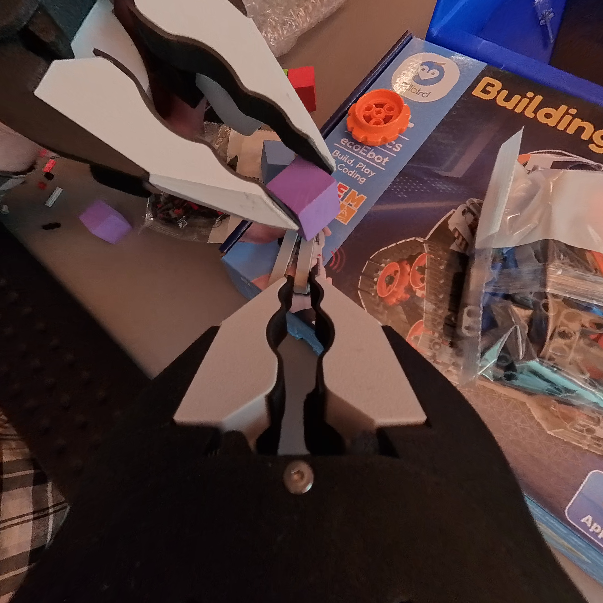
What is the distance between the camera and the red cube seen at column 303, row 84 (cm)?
About 23.6 cm from the camera.
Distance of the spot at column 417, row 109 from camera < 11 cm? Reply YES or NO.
NO
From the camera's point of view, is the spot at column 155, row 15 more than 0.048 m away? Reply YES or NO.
YES
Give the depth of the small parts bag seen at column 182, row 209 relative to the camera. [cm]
That's 24.4 cm.
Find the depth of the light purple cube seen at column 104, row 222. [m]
0.229 m.
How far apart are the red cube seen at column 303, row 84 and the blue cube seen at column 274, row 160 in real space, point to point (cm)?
About 8.7 cm.
